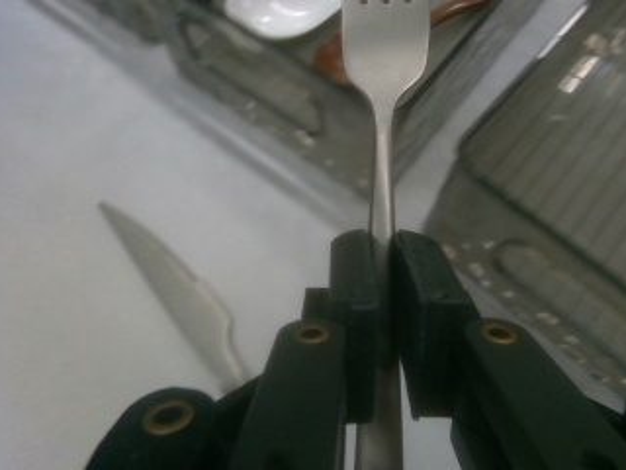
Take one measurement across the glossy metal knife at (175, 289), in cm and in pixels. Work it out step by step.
Actual span ≈ 1.9 cm
Opposite edges: (160, 301), (194, 277)
Span in pixels = √((194 - 160)² + (301 - 277)²) = 42 px
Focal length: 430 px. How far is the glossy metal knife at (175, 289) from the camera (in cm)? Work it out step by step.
Depth = focal length · actual span / span in pixels = 430 · 1.9 / 42 = 19.5 cm
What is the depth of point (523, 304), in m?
0.187
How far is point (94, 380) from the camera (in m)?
0.193
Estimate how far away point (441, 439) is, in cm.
18.5
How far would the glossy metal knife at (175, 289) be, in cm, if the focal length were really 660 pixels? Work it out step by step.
Depth = focal length · actual span / span in pixels = 660 · 1.9 / 42 = 29.9 cm
